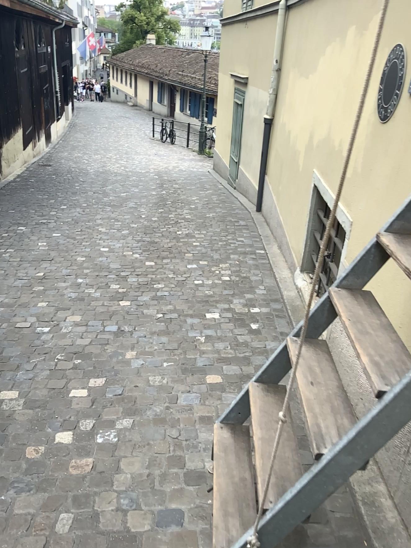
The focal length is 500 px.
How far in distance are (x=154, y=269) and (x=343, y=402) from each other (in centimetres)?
333

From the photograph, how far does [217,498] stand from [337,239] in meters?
2.37

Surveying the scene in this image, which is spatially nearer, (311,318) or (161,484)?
(311,318)

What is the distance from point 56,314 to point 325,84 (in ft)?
8.76

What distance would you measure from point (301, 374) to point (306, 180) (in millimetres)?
3243

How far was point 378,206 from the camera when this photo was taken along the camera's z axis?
7.61 ft

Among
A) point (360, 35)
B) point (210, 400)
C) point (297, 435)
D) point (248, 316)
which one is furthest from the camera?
point (248, 316)

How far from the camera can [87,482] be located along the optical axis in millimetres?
1955

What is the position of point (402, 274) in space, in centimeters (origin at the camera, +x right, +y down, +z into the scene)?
(78, 0, 196)

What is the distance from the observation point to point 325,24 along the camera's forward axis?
411 cm

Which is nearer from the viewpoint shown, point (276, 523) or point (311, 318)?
point (276, 523)

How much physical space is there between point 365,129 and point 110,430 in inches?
78.6

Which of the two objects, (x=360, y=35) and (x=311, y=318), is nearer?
(x=311, y=318)

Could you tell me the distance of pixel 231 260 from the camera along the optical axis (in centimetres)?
490

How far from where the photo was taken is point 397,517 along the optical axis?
171 centimetres

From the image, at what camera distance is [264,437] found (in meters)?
1.66

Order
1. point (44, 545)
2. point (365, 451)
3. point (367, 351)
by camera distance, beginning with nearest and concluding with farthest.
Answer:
point (365, 451), point (367, 351), point (44, 545)

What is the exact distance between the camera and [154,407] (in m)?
2.48

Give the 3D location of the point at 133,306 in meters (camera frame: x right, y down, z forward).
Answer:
(-0.55, 0.25, 3.77)

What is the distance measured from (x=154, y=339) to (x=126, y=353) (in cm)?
26

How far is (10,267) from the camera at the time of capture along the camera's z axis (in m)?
4.63

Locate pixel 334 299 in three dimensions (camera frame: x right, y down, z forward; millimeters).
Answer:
(399, 80, 1537)

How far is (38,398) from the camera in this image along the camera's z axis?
252cm
